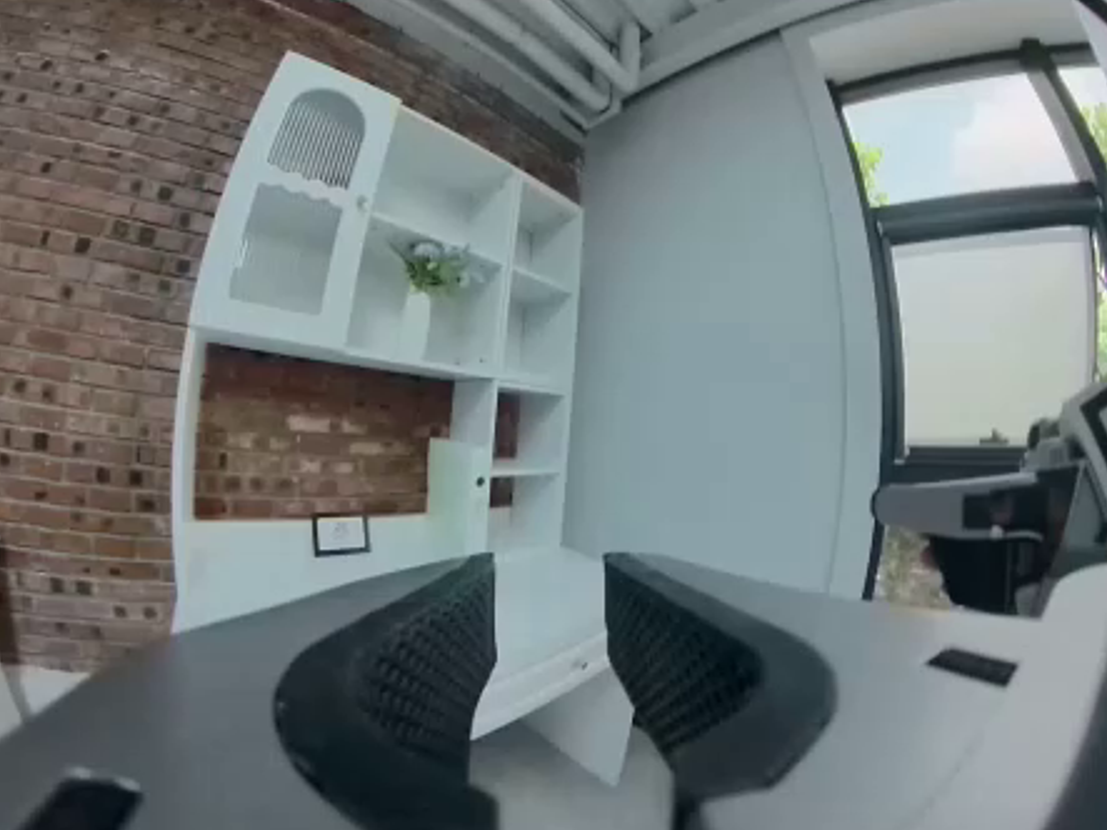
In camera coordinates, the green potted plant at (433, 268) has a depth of 89.0cm.
